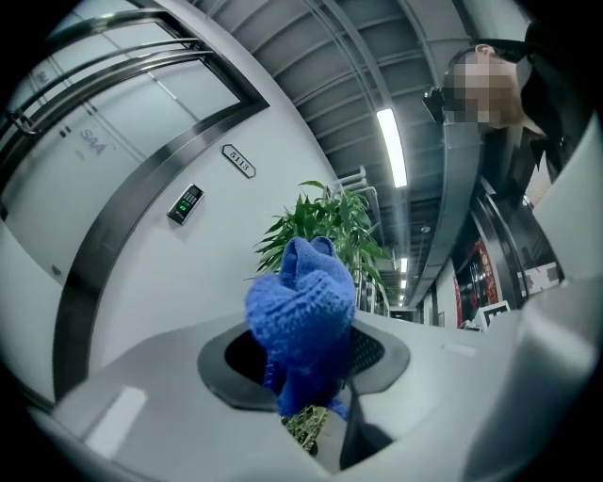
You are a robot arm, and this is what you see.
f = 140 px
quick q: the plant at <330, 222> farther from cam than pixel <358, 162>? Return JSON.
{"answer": false}
